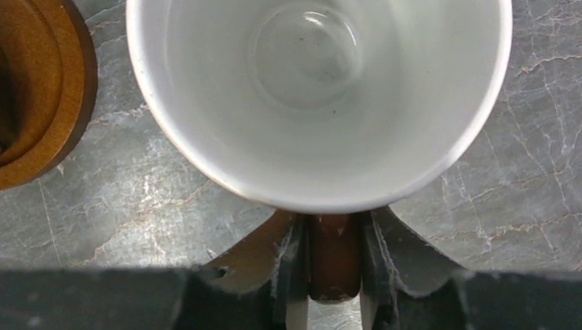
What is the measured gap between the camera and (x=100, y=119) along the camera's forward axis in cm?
21.1

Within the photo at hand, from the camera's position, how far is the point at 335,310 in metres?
0.214

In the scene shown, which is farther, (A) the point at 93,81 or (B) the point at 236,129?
(A) the point at 93,81

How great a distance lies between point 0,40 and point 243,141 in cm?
15.0

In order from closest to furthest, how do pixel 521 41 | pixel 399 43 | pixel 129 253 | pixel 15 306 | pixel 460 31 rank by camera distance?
pixel 15 306, pixel 460 31, pixel 399 43, pixel 521 41, pixel 129 253

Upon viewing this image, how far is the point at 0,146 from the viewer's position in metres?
0.191

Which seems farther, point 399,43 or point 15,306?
point 399,43

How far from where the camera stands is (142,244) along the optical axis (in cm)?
21.6

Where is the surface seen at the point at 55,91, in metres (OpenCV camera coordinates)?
(-0.103, -0.033, 0.201)

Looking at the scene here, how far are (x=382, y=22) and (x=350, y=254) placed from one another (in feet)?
0.248

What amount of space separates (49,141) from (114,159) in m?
0.027

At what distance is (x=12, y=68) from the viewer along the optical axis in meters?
0.200

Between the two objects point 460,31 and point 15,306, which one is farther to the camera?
point 460,31

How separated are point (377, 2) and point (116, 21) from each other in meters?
0.128

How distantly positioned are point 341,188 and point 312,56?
88 mm

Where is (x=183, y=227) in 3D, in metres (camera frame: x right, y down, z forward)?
(-0.050, 0.029, 0.214)

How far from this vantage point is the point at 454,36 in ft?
0.337

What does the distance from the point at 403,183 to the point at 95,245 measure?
17.4 cm

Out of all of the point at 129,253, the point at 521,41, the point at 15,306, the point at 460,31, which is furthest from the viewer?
the point at 129,253

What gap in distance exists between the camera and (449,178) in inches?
7.95

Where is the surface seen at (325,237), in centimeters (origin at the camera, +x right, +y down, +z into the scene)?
(0.9, 1.9, 11.6)

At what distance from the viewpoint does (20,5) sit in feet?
0.641

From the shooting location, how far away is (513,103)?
0.642 ft
